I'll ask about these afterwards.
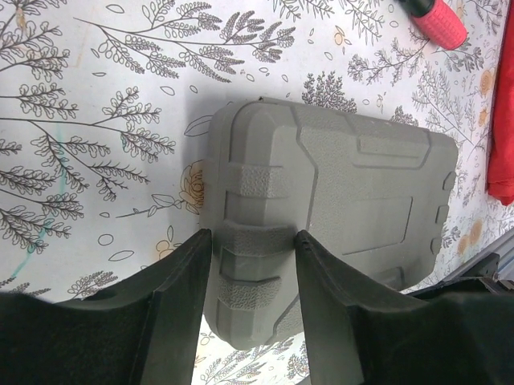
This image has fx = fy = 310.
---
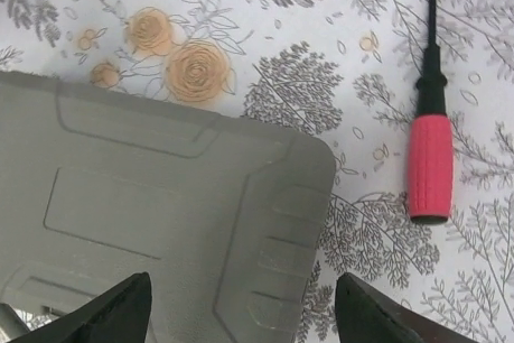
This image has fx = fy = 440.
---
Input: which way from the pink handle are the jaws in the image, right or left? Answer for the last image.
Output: left
